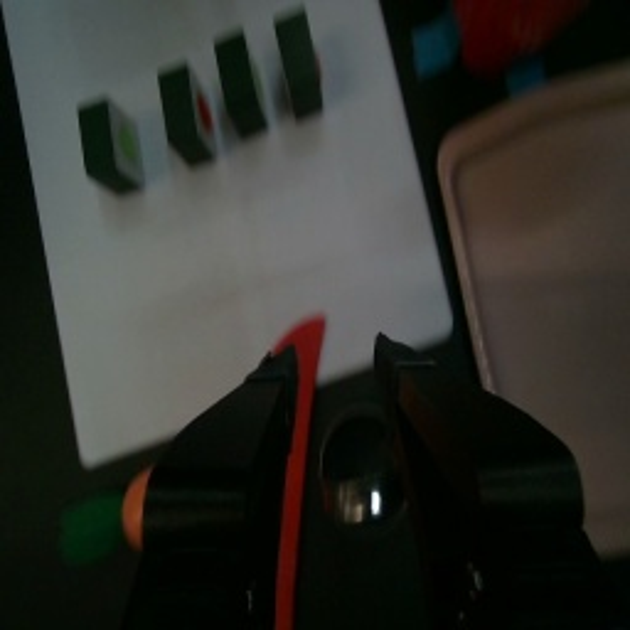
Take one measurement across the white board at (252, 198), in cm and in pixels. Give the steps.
Real span: about 27.0 cm
Endpoints: (42, 234), (418, 170)
Span in the image = sqrt((418 - 42)^2 + (234 - 170)^2) = 381 px
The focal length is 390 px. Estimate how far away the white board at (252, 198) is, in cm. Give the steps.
Depth = focal length * real span / span in the image = 390 * 27.0 / 381 = 27.6 cm
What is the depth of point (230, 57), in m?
0.236
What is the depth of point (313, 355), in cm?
25.7
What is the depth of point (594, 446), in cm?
24.2
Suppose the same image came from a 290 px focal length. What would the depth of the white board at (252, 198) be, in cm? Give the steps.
Depth = focal length * real span / span in the image = 290 * 27.0 / 381 = 20.6 cm
